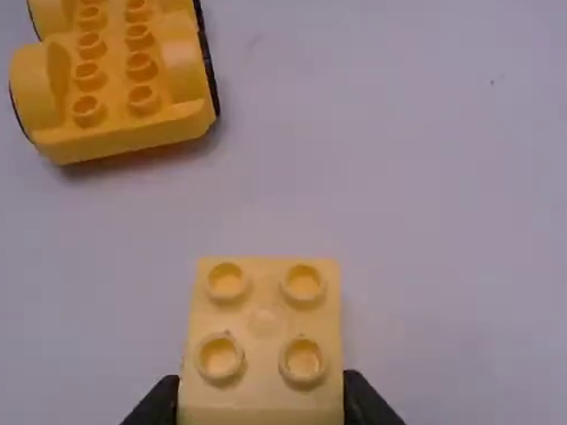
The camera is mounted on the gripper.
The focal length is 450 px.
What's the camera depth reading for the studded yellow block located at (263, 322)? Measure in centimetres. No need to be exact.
9 centimetres.
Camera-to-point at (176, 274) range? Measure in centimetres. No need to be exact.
12 centimetres.
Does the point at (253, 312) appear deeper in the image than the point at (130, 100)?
No.
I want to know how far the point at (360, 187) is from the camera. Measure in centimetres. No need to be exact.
14 centimetres.
